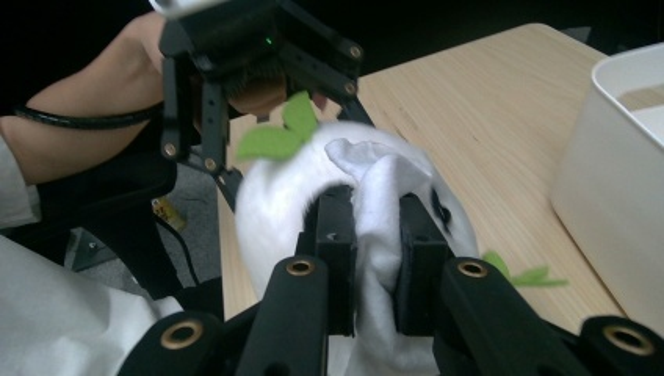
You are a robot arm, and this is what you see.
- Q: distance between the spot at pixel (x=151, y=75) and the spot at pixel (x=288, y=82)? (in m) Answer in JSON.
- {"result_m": 0.149}
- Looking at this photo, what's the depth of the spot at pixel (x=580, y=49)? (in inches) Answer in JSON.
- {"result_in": 20.9}
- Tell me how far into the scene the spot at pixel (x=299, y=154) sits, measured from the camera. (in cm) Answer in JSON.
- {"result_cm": 12.8}
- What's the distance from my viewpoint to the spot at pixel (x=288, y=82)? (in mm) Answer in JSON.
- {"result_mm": 220}
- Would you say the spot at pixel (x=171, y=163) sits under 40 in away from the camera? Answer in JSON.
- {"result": true}
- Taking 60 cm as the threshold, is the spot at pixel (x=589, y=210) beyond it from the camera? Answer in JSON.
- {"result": false}
